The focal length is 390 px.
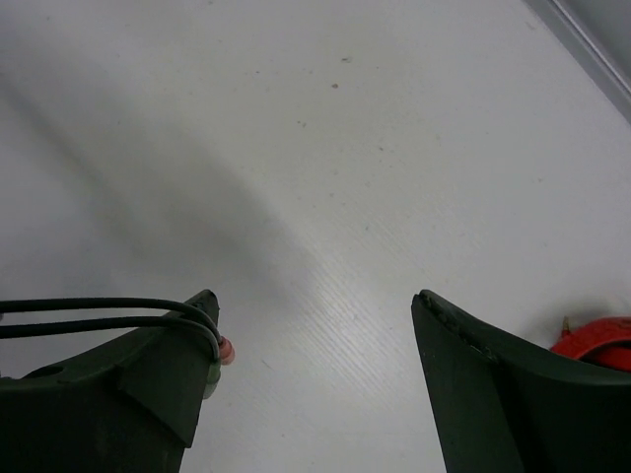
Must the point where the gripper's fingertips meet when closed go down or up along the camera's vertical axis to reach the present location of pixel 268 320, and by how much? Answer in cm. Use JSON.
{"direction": "down", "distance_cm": 4.6}

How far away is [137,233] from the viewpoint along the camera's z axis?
1.039ft

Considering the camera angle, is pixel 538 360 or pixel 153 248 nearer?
pixel 538 360

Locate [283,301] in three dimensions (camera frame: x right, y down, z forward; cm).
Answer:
(-3.1, 5.3, 33.3)

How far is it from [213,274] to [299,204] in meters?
0.09

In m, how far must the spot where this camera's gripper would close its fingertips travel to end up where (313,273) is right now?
0.19

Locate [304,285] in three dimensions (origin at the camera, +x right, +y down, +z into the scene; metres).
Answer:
(-0.013, 0.039, 0.336)

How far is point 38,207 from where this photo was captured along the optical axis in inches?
12.07

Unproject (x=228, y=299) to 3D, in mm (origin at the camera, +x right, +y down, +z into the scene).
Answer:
(-77, 50, 326)

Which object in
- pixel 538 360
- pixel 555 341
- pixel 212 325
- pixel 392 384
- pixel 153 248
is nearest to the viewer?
pixel 538 360

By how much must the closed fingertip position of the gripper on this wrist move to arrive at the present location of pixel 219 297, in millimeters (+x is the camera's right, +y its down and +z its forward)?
(-82, 25, 176)

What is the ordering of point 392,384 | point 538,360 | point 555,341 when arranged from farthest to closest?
point 555,341, point 392,384, point 538,360

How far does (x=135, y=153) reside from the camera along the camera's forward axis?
31.9 centimetres

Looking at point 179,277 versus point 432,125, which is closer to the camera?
point 179,277

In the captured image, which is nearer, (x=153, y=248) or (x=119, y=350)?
(x=119, y=350)

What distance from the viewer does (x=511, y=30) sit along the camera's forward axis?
0.38m

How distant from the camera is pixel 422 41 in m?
0.36

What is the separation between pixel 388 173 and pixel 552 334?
0.728 ft

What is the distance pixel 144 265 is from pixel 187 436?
23.2 centimetres

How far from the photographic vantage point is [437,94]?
362 millimetres

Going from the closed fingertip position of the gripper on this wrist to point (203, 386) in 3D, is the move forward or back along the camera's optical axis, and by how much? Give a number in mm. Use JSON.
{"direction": "back", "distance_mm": 22}

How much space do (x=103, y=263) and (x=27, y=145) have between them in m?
0.11

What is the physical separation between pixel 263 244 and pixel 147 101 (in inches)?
6.09

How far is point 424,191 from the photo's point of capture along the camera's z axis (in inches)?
14.01

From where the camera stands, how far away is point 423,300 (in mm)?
136

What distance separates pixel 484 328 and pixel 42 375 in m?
0.10

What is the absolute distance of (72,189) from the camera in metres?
0.31
